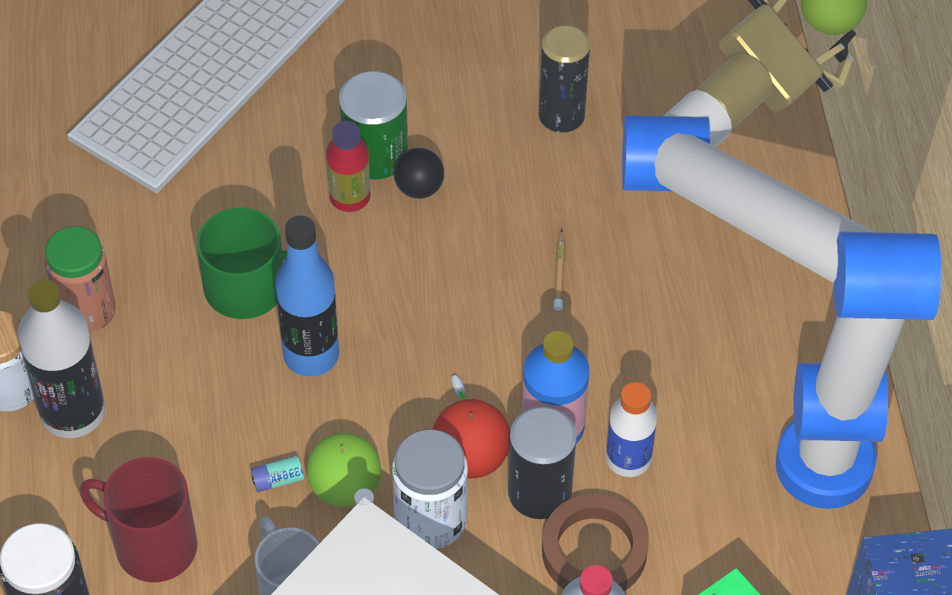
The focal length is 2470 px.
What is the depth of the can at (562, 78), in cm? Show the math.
Real size ≈ 5.2 cm
Opposite edges: (540, 78), (587, 80)
Size in pixels = √((587 - 540)² + (80 - 78)²) = 47 px
Depth = focal length × real size / size in pixels = 2470 × 5.2 / 47 = 273.3 cm
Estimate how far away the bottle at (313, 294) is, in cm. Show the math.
Real size ≈ 5.8 cm
Opposite edges: (277, 298), (334, 293)
Size in pixels = √((334 - 277)² + (298 - 293)²) = 57 px
Depth = focal length × real size / size in pixels = 2470 × 5.8 / 57 = 251.3 cm
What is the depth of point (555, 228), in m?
2.738
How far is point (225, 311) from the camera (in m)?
2.661
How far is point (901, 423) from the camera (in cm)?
260.1
